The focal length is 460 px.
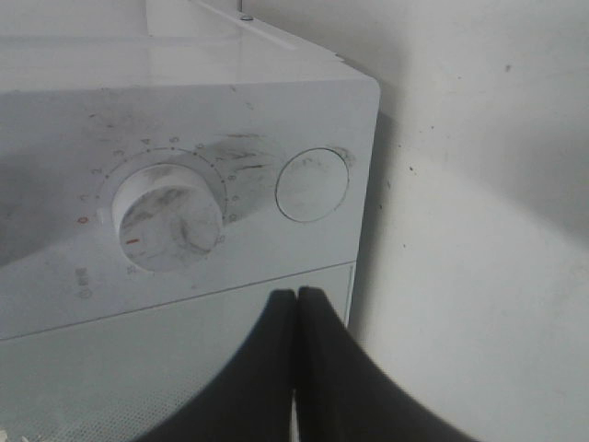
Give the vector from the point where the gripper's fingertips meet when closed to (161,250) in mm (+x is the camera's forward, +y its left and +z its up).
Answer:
(43, 47, 15)

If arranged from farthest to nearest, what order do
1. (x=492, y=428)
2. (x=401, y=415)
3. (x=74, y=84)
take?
(x=492, y=428)
(x=74, y=84)
(x=401, y=415)

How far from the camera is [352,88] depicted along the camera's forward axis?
187mm

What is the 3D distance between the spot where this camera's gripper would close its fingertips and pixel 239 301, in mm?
95

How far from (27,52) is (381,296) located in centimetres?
19.4

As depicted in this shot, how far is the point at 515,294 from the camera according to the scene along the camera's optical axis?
0.160m

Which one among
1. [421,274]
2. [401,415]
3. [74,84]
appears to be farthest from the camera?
[421,274]

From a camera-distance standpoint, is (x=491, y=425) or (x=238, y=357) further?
(x=491, y=425)

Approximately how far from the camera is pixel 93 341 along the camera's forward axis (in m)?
0.189

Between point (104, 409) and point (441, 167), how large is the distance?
0.181 m

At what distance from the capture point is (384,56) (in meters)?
0.214

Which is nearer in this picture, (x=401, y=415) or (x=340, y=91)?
(x=401, y=415)

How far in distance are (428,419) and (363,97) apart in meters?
0.145

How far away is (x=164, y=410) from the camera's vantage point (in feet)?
0.731

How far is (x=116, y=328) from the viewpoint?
190mm

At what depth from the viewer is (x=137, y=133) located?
0.524ft

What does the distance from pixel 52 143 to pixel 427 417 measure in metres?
0.138

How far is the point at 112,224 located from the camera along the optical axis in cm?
17.0

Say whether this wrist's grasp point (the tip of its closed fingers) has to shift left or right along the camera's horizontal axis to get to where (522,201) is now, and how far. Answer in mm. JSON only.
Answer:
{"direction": "right", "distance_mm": 75}

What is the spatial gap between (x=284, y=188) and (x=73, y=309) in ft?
0.312

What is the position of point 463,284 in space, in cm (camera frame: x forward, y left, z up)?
(18.4, -6.7, -3.2)

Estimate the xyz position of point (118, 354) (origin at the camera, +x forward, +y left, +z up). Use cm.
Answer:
(19.7, 7.5, -6.5)

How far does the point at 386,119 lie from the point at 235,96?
0.084 m

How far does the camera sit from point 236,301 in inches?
8.25

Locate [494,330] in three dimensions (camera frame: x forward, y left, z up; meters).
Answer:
(0.171, -0.074, -0.047)

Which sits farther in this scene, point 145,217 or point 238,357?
point 145,217

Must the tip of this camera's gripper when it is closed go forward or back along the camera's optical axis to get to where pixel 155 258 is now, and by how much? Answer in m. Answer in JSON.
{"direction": "forward", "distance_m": 0.044}
